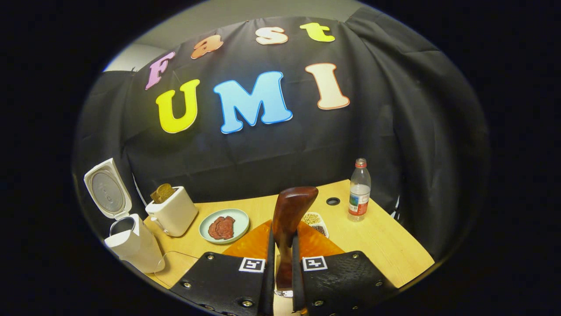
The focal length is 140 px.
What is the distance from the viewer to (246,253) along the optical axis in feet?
0.252

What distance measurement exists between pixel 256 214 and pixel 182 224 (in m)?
0.329

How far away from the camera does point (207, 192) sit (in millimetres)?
695

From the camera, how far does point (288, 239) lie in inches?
4.00

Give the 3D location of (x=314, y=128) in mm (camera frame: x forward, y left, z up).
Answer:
(632, -157, 170)

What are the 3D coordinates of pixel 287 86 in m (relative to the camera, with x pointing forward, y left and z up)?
(0.587, -0.028, 0.405)

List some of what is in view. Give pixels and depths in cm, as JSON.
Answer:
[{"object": "wooden spoon", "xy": [287, 219], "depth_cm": 9.3}]

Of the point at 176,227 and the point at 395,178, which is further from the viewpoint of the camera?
the point at 395,178

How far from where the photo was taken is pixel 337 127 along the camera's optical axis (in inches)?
24.79

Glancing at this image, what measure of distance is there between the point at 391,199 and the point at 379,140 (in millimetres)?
389

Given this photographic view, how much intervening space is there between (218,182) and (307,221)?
0.505 m

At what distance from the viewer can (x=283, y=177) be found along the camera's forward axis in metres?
0.684

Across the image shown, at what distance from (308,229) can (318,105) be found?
25.00 inches

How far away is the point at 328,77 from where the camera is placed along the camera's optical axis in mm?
573

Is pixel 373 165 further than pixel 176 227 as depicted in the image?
Yes

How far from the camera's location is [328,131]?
24.98 inches

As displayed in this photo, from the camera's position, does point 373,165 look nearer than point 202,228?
No

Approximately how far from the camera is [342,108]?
60.9 cm
